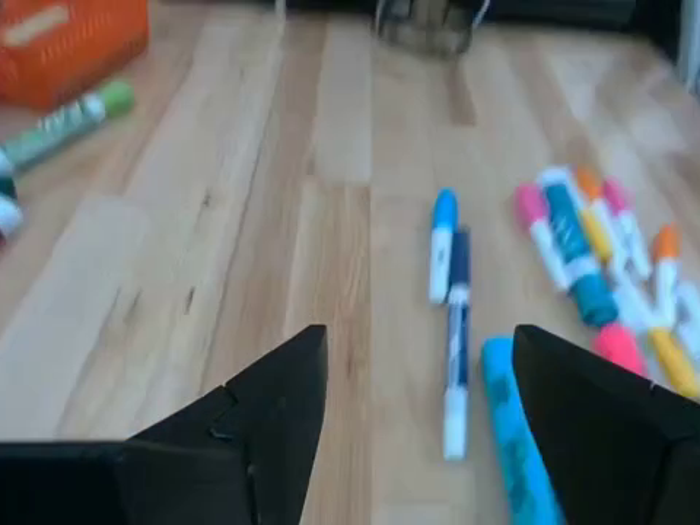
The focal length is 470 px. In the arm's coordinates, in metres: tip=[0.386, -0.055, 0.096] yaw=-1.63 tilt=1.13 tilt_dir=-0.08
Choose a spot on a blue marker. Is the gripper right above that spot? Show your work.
Blue marker: pixel (445, 206)
Going straight down, the gripper lands at: (397, 507)
Gap right in the picture ≈ 0.032 m
Gap up in the picture ≈ 0.171 m
Picture right, in the arm's axes = (cos(yaw), sin(yaw)) = (cos(-1.63), sin(-1.63)) = (-0.059, -0.998)
Picture up, in the arm's axes = (-sin(yaw), cos(yaw)) = (0.998, -0.059)
Move = gap right × picture right + gap up × picture up = 0.032 × (-0.059, -0.998) + 0.171 × (0.998, -0.059) = (0.169, -0.042) m
Target = tip + move = (0.386, -0.055) + (0.169, -0.042) = (0.555, -0.097) m
Distance to move = √(0.169² + (-0.042)²) = 0.174 m
Lined up (within 0.02 m)? 0.174 ≥ 0.02, so no
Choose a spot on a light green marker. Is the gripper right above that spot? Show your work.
Light green marker: pixel (5, 158)
Going straight down, the gripper lands at: (397, 507)
Gap right in the picture ≈ -0.236 m
Gap up in the picture ≈ 0.180 m
Picture right, in the arm's axes = (cos(yaw), sin(yaw)) = (cos(-1.63), sin(-1.63)) = (-0.059, -0.998)
Picture up, in the arm's axes = (-sin(yaw), cos(yaw)) = (0.998, -0.059)
Move = gap right × picture right + gap up × picture up = -0.236 × (-0.059, -0.998) + 0.180 × (0.998, -0.059) = (0.194, 0.225) m
Target = tip + move = (0.386, -0.055) + (0.194, 0.225) = (0.580, 0.170) m
Distance to move = √(0.194² + 0.225²) = 0.297 m
Lined up (within 0.02 m)? 0.297 ≥ 0.02, so no
